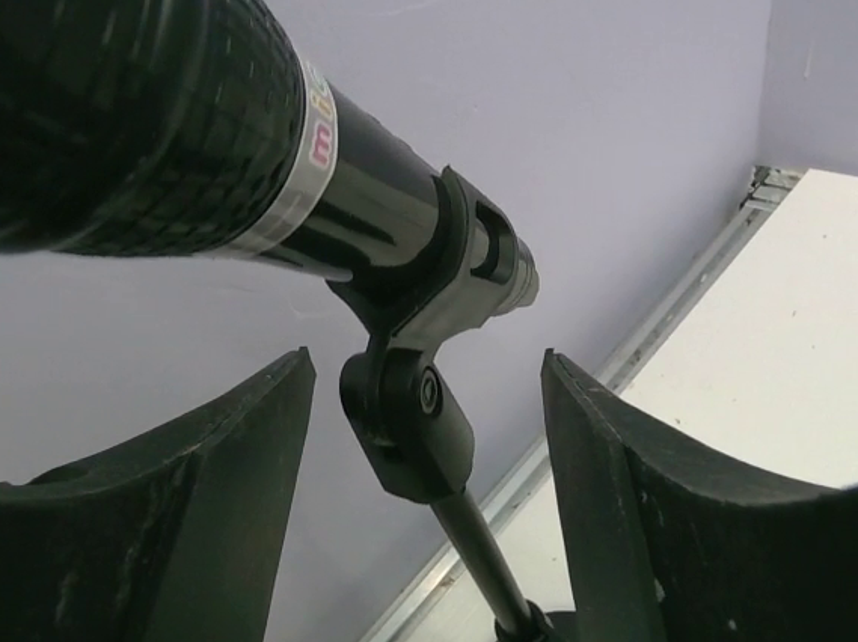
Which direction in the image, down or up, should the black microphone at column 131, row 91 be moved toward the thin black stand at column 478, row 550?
down
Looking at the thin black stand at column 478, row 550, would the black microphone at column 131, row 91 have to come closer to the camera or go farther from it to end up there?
farther
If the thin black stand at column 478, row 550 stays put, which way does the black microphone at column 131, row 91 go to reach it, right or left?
right
